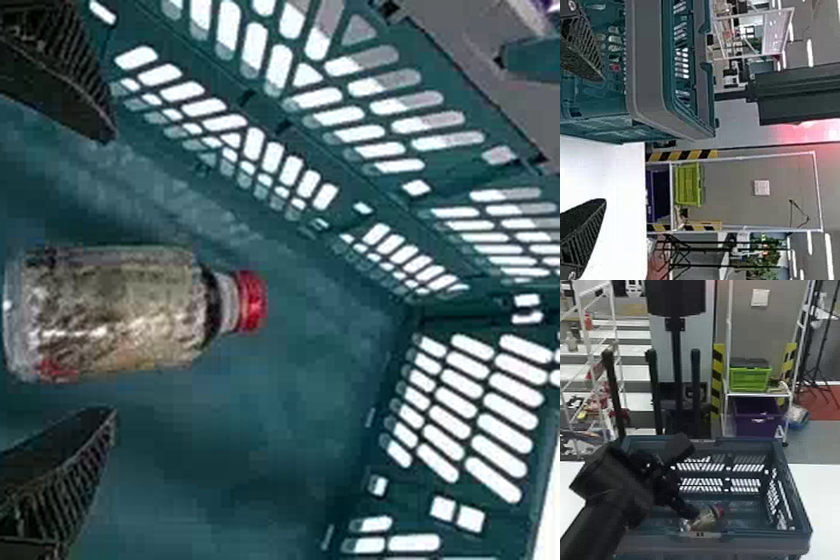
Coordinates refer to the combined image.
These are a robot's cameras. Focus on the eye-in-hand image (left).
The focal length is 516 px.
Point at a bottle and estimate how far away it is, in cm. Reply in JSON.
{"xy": [131, 314], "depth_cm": 24.0}
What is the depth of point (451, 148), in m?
0.238
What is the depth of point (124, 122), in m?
0.320
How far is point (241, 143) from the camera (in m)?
0.298
